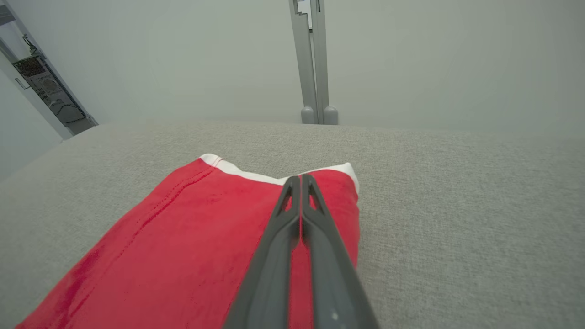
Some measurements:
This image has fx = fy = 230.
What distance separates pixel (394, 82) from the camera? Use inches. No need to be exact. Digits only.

21

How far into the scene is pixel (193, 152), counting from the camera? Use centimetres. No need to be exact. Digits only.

31

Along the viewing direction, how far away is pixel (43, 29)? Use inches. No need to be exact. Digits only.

28

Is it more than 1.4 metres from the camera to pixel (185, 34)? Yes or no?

No.

